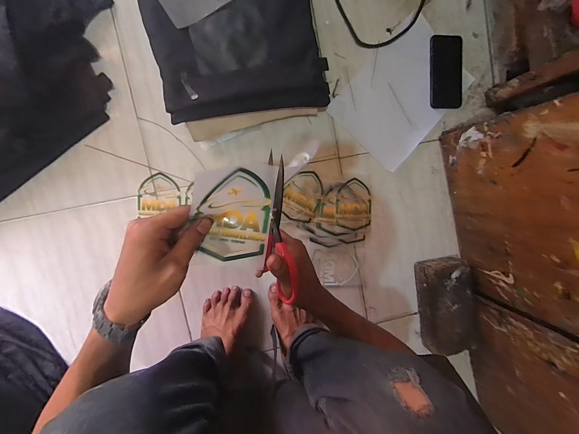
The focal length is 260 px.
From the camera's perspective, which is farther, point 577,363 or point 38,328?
point 38,328

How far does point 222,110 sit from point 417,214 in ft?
1.57

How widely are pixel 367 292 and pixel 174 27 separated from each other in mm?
631

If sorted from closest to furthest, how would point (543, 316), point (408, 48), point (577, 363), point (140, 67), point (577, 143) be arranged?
1. point (577, 143)
2. point (577, 363)
3. point (543, 316)
4. point (140, 67)
5. point (408, 48)

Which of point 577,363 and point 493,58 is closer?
point 577,363

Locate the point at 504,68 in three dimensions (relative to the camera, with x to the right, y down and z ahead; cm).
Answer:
(49.2, -34.0, 60.3)

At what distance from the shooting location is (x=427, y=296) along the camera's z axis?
56.8cm

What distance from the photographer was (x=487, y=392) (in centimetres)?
59.0

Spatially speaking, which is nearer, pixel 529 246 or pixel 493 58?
pixel 529 246

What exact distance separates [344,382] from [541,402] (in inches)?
18.87

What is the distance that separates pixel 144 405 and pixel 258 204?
200 mm

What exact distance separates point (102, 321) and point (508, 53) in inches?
34.94

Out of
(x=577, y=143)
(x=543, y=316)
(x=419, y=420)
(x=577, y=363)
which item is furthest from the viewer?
(x=543, y=316)

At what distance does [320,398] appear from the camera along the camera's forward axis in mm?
262

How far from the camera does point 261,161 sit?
557 millimetres

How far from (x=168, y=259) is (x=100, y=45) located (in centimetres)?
50.9

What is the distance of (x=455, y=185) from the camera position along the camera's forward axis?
0.57 metres

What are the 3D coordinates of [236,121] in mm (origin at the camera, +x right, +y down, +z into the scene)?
(-101, -181, 495)

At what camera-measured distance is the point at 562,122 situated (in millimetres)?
357

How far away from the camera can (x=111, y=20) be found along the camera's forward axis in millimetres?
501

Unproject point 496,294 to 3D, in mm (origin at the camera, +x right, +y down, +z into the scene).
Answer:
(415, 156, 528)

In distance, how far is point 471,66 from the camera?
59.3cm

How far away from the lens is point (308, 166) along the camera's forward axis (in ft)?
1.86
